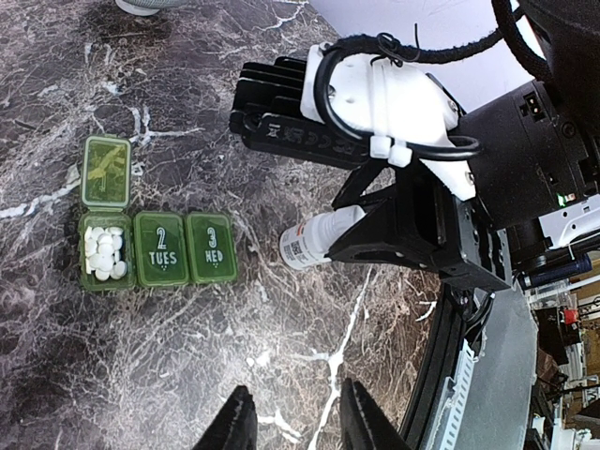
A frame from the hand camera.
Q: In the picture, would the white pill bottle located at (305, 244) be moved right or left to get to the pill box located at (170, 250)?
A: left
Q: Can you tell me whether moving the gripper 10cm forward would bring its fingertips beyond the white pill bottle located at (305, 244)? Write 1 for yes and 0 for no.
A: 0
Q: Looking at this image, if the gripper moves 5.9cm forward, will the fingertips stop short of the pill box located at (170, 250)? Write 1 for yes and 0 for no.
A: 1
